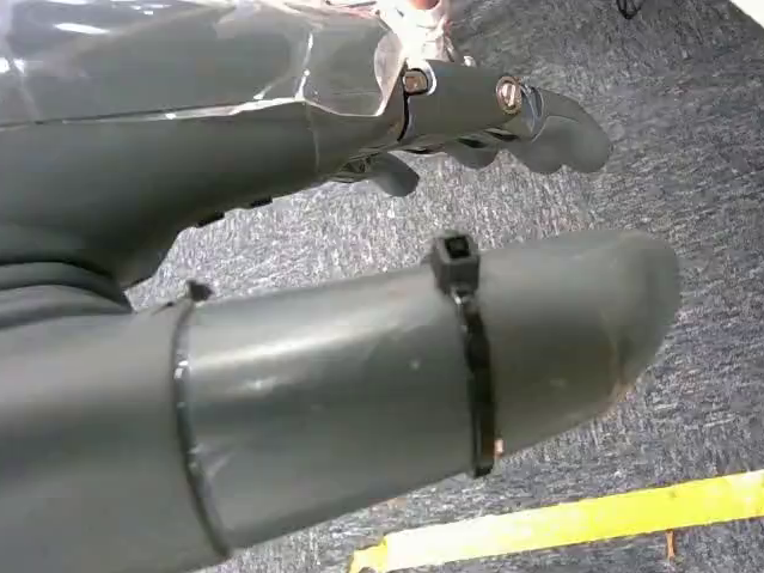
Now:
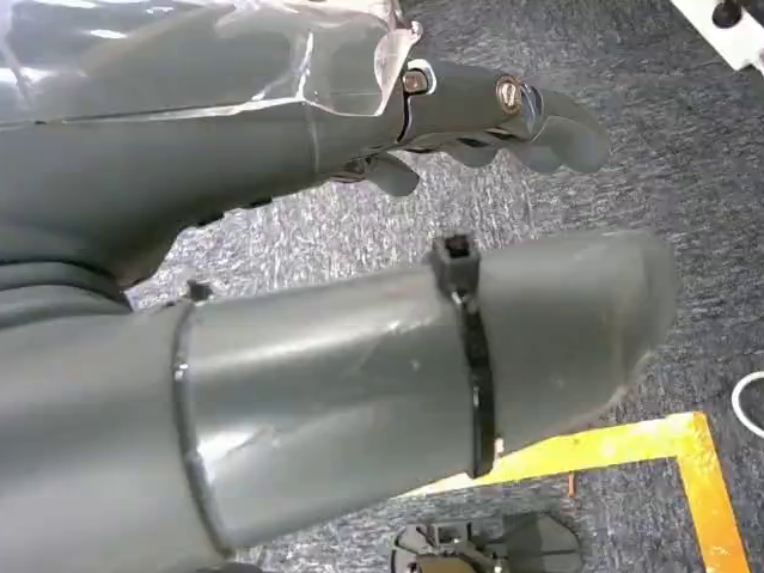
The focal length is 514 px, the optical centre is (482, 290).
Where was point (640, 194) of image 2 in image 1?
[723, 216]
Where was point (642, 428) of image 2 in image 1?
[749, 480]
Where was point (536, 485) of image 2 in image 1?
[628, 545]
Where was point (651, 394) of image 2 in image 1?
[755, 440]
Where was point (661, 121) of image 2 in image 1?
[741, 136]
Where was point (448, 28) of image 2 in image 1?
[501, 59]
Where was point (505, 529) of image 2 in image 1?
out of view
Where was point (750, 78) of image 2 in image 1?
out of view
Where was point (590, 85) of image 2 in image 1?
[656, 104]
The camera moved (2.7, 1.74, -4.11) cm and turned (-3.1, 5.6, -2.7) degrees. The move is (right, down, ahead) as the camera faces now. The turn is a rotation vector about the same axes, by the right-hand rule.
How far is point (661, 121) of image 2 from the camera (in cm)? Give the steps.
Same point in image 1: (741, 136)
Lens distortion: small
Corrected for the turn = (741, 136) rotated by (3.1, -5.6, 2.7) degrees = (692, 124)
Disparity in x = 692 - 661 = 31 px
Pixels from centre = 692 - 482 = 210 px
Depth = (focal length · move right - pixels from centre · move ahead) / disparity = (514 · 2.7 - 210 · (-4.11)) / 31 = (1387.8 - (-863.1)) / 31 = 2250.9 / 31 = 72.6 cm
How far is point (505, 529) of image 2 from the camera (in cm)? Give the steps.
Same point in image 1: out of view, so can't triangulate
Depth ≈ 62.2 cm
